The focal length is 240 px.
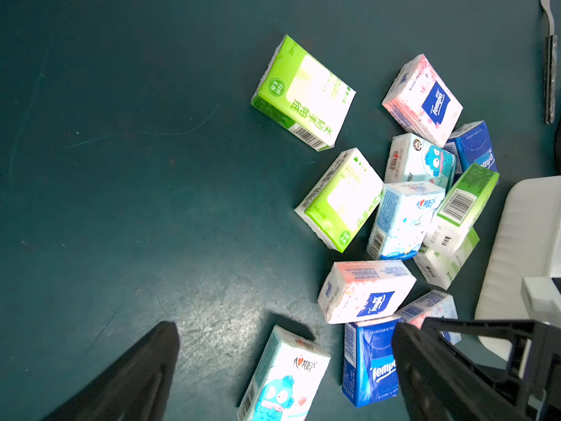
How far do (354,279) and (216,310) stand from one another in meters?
0.12

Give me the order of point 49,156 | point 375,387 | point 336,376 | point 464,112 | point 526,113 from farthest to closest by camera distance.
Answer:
point 526,113 > point 464,112 > point 336,376 > point 375,387 > point 49,156

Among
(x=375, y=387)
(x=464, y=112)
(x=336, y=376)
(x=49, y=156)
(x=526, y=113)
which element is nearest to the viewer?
(x=49, y=156)

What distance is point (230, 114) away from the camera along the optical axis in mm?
191

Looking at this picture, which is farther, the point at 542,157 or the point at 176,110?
the point at 542,157

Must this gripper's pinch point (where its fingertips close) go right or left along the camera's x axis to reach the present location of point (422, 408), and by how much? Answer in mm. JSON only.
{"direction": "right", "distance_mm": 46}

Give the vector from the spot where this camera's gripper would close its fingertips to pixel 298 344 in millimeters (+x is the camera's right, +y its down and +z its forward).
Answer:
(13, 56, 103)

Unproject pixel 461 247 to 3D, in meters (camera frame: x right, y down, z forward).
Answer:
(0.189, 0.036, 0.240)

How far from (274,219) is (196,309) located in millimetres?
92

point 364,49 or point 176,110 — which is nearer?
point 176,110

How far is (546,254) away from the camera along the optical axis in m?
0.24

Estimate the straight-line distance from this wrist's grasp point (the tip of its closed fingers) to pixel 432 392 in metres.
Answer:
0.05

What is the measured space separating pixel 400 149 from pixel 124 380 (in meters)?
0.25

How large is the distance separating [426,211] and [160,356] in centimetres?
21.7

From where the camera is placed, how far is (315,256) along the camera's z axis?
0.22 metres

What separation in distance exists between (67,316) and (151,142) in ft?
0.41

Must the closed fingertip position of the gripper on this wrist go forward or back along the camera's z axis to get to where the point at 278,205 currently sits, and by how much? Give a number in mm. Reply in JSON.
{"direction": "forward", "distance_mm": 112}

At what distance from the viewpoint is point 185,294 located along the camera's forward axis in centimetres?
18.8

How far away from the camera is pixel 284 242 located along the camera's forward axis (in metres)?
0.21

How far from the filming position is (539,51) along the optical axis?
31.6 centimetres

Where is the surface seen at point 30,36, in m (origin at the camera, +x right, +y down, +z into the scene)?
(-0.157, -0.102, 0.150)

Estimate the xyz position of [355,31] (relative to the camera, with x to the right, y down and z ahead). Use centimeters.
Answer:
(7.3, -16.2, 22.2)

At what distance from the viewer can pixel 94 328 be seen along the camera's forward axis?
17.1 centimetres

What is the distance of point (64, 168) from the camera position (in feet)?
0.52

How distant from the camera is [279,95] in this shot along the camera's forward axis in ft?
0.58

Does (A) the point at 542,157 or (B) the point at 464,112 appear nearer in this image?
(B) the point at 464,112

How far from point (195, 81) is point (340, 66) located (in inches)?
5.23
